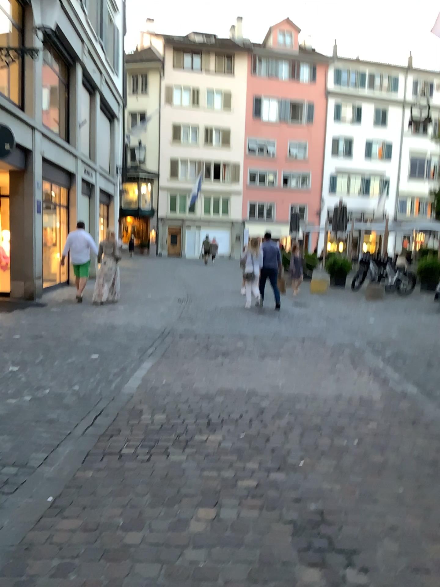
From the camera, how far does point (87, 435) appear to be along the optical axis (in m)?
3.52

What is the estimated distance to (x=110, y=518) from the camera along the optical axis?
244cm

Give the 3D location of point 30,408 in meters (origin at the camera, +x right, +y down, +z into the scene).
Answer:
(-1.56, 1.00, 4.03)

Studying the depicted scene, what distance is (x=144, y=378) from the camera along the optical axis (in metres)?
4.99

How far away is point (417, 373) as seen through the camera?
4.69 metres

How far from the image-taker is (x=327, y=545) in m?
2.22

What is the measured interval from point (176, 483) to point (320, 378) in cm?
235

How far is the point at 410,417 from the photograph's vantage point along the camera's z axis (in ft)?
12.5

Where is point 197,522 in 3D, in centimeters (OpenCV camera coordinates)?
(-11, 115, 240)

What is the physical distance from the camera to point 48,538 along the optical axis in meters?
2.27

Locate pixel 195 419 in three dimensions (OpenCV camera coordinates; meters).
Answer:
(-0.19, 1.04, 3.83)

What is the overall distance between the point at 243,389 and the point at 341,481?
178 cm

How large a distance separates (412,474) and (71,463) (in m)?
2.14

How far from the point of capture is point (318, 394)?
4.31 meters

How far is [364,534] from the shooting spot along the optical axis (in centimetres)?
234

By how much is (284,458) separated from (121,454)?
1.06 metres
